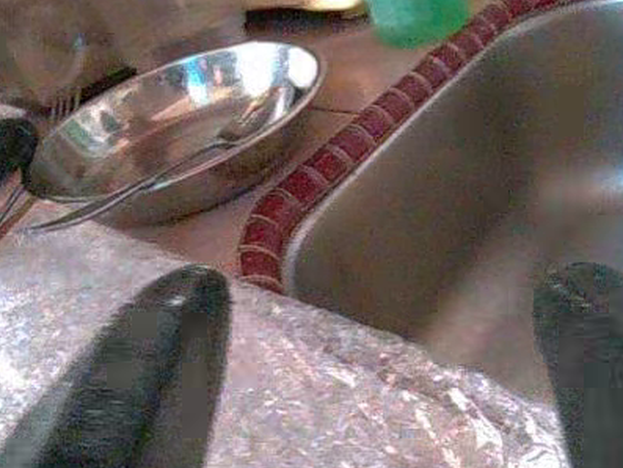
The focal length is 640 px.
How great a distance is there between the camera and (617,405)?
0.073 meters

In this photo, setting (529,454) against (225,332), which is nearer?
(225,332)

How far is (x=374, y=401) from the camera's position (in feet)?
0.503

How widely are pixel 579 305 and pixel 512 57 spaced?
33.9 centimetres

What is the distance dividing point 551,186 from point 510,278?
77mm

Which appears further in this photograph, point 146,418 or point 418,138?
point 418,138

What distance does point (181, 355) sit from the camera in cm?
7.7

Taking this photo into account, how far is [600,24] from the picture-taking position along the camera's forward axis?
0.386 meters

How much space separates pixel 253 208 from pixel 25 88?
0.258m

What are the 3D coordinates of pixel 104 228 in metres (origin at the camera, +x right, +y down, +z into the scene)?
(-0.091, -0.002, 0.279)

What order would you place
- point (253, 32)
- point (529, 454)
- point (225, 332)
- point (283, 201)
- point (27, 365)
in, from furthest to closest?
point (253, 32)
point (283, 201)
point (27, 365)
point (529, 454)
point (225, 332)

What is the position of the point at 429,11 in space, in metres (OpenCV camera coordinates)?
(0.068, -0.128, 0.365)

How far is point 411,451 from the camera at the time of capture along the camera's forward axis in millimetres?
139

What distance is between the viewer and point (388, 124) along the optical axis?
1.084ft

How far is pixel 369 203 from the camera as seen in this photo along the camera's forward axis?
32.1 centimetres

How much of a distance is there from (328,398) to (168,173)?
148 mm

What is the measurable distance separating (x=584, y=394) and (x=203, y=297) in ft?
0.181

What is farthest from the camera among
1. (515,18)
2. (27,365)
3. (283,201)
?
(515,18)

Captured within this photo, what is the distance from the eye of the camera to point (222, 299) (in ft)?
0.333

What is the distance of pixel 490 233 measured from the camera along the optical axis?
1.351ft

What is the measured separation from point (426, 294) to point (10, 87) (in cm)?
33.6

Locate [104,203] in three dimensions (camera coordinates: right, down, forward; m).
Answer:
(-0.090, -0.013, 0.276)

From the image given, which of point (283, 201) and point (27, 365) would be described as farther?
point (283, 201)
